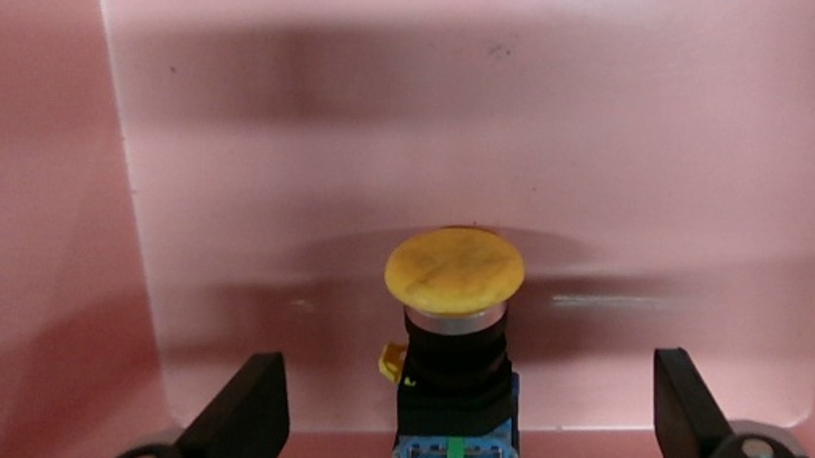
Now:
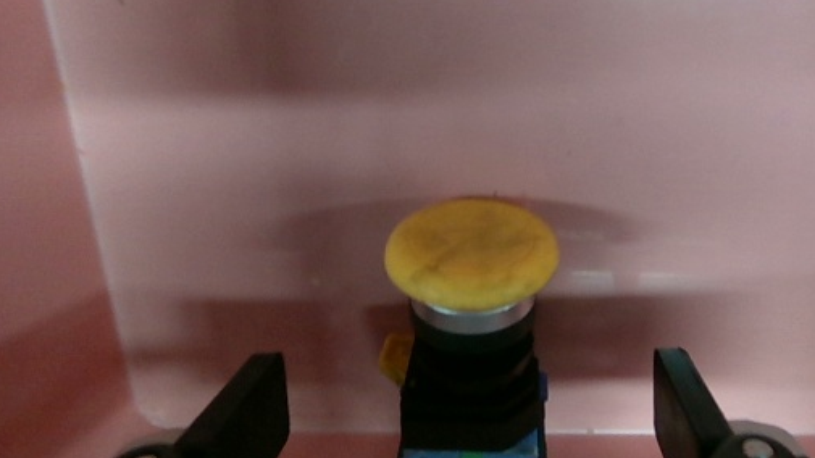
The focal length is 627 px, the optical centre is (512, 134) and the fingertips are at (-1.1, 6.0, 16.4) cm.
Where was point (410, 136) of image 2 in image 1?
[405, 174]
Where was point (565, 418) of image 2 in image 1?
[538, 416]
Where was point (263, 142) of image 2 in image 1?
[283, 179]
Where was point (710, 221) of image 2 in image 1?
[649, 241]
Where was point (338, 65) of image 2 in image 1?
[344, 111]
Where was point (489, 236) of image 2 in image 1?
[469, 256]
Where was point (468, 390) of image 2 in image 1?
[453, 382]
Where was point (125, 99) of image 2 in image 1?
[170, 139]
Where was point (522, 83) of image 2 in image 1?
[495, 130]
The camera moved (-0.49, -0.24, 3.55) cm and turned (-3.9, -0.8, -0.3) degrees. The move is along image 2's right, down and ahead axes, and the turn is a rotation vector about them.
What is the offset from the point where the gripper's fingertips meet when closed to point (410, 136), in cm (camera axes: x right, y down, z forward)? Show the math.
In image 1: (405, 174)
Lens distortion: small
With the camera's turn undone = (405, 174) rotated by (3.9, 0.8, 0.3) degrees = (414, 131)
Disparity in y = 131 - 136 = -5 px, too small to triangulate
Estimated depth: about 15.6 cm
Right of the camera = (x - centre x) * depth / focal length = (410 - 512) * 15.6 / 627 = -2.5 cm
Down from the camera = (y - centre y) * depth / focal length = (136 - 134) * 15.6 / 627 = 0.0 cm
Offset = (right, down, depth) - fingertips = (-2.5, 0.0, 15.6) - (-1.1, 6.0, 16.4) = (-1.4, -6.0, -0.8) cm
Between the fingers? no
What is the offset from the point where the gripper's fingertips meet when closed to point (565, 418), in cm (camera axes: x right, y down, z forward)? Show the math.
In image 1: (538, 416)
Lens distortion: small
With the camera's turn undone = (538, 416) rotated by (3.9, 0.8, 0.3) degrees = (545, 366)
Disparity in y = 366 - 418 = -52 px
Pixels from centre = 366 - 134 = 232 px
Depth = (focal length * move down - pixels from centre * move ahead) / disparity = (627 * (-0.24) - 232 * 3.55) / (-52) = (-150.48 - 823.6) / (-52) = -974.08 / (-52) = 18.7 cm
Right of the camera = (x - centre x) * depth / focal length = (565 - 512) * 18.7 / 627 = 1.6 cm
Down from the camera = (y - centre y) * depth / focal length = (418 - 134) * 18.7 / 627 = 8.5 cm
Offset = (right, down, depth) - fingertips = (1.6, 8.5, 18.7) - (-1.1, 6.0, 16.4) = (2.7, 2.5, 2.3) cm
Between the fingers? no
